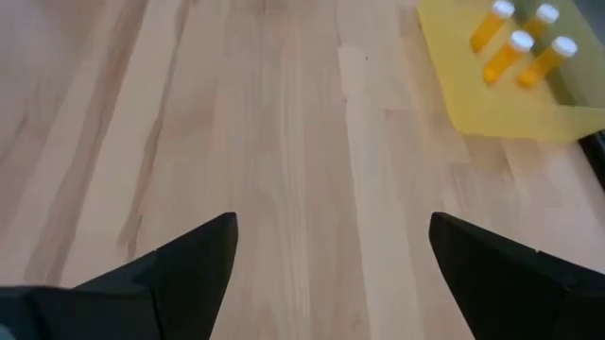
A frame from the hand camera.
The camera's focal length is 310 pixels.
Measured from the camera, the bottle at pixel (561,50) is 0.357 metres away.
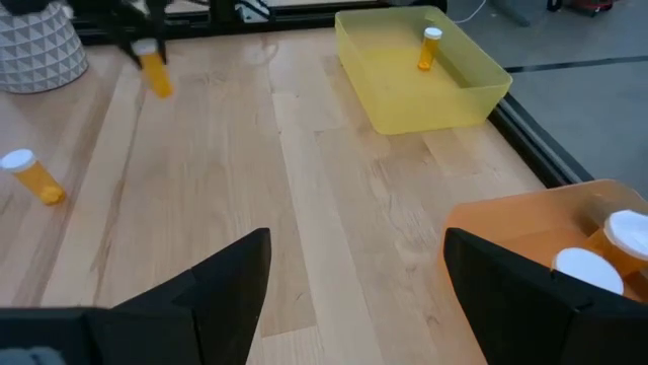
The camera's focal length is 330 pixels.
Measured from the camera, the yellow bin at pixel (415,100) is 0.405 metres away.
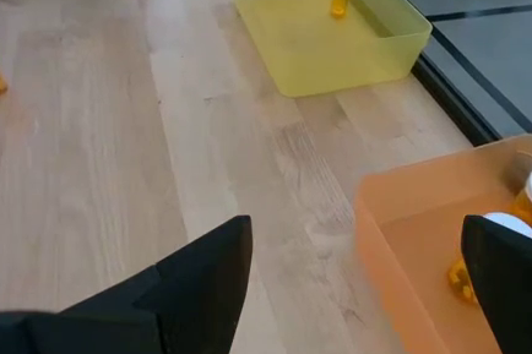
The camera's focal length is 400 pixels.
Measured from the camera, the yellow bin at pixel (329,54) is 0.412 metres away.
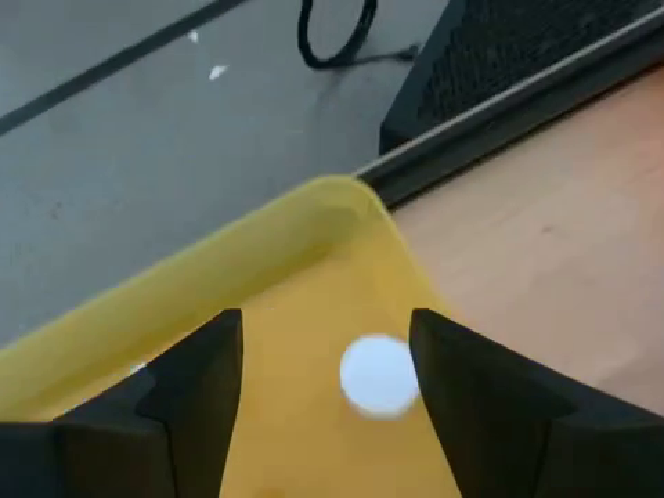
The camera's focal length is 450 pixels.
Measured from the camera, the yellow bin at pixel (307,264) is 0.225 metres away.
